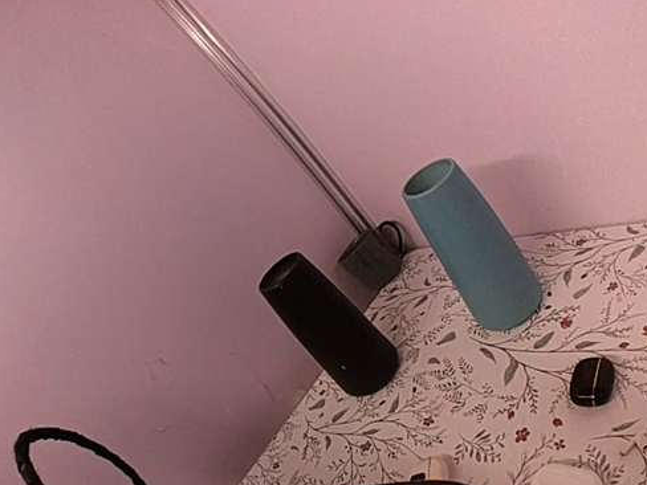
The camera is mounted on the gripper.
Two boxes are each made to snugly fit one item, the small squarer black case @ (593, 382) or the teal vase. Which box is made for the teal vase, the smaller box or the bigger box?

The bigger box

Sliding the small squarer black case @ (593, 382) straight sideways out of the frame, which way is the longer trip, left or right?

Left

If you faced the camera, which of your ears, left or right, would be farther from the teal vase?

Right

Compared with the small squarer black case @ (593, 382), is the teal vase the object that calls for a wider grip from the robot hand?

Yes

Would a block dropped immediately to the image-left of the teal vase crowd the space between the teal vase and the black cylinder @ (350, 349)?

Yes

